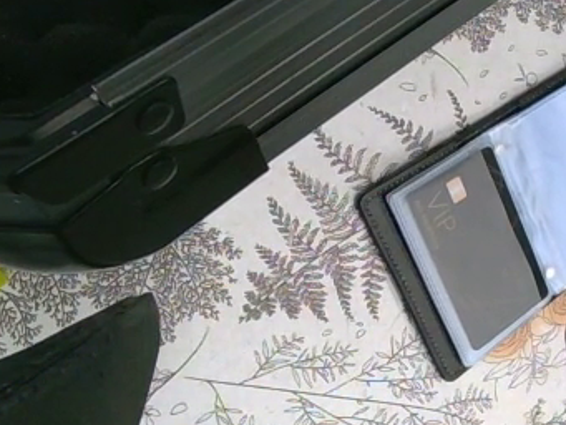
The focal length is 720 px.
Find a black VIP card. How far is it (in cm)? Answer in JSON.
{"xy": [463, 208], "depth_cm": 33.8}
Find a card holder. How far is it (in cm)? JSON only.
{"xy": [512, 210], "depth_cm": 35.0}
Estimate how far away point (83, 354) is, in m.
0.11
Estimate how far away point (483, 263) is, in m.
0.34
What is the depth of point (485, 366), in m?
0.36
